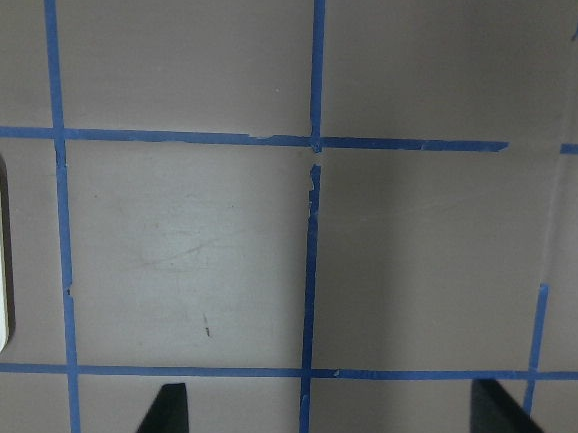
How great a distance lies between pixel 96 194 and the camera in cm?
44.4

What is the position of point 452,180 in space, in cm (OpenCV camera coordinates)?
(15.8, -3.5, 44.7)

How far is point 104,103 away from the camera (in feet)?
1.41

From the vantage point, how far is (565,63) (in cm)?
42.8

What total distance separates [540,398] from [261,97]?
43.1 cm

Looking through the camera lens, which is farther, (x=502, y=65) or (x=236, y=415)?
(x=236, y=415)

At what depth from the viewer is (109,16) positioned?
0.41 metres

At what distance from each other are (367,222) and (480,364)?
197mm

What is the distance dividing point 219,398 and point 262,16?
0.38 metres

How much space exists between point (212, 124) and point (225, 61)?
0.06 meters

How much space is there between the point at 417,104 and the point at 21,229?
0.40 m

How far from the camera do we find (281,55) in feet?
1.39

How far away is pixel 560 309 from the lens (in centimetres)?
47.4

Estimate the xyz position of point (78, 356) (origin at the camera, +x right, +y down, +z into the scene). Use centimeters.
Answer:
(-21.6, 14.4, 47.4)

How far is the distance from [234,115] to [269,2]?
0.10 meters

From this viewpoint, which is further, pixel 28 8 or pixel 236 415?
pixel 236 415

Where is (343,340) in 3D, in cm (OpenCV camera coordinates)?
(5.6, 12.8, 47.6)

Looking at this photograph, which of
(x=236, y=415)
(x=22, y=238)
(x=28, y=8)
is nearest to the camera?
(x=28, y=8)

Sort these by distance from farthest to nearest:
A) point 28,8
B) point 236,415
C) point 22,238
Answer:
point 236,415 > point 22,238 > point 28,8

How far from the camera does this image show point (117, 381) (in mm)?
480

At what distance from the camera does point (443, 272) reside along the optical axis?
46.4cm

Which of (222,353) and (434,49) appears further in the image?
(222,353)

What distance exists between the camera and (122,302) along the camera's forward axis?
464 mm
